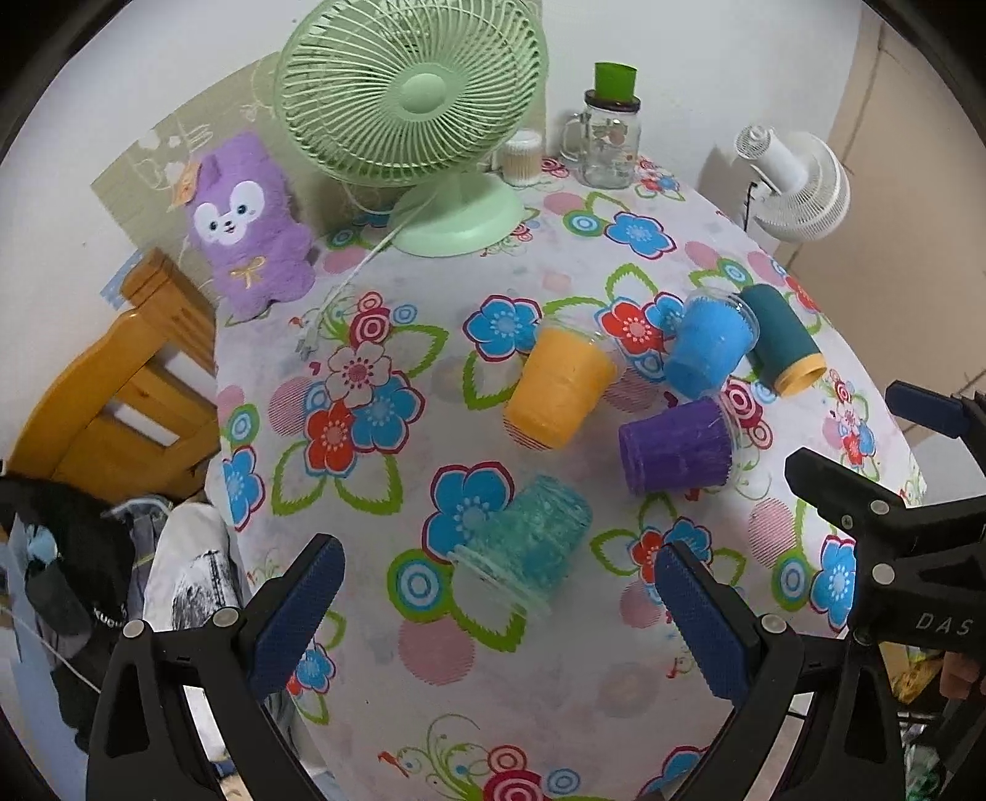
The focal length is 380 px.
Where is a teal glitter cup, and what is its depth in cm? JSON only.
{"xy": [529, 548], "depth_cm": 21.5}
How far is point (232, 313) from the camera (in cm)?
40.9
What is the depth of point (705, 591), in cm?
8.0
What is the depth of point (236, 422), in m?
0.342
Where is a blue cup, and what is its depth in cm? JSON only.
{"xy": [708, 344], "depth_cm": 26.9}
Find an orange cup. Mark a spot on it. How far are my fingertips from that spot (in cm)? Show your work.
Where the fingertips would meet: at (496, 528), depth ≈ 13.1 cm
Orange cup: at (561, 384), depth ≈ 26.2 cm
Ahead = object depth - fingertip depth = 26.2 - 13.1 = 13.1 cm
Right of the fingertips ≈ 4.5 cm
Down from the fingertips ≈ -6.6 cm
Distance = sqrt(ahead^2 + right^2 + down^2) = sqrt(13.1^2 + 4.5^2 + (-6.6)^2) = 15.3 cm
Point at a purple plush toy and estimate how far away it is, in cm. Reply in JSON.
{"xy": [246, 227], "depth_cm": 30.2}
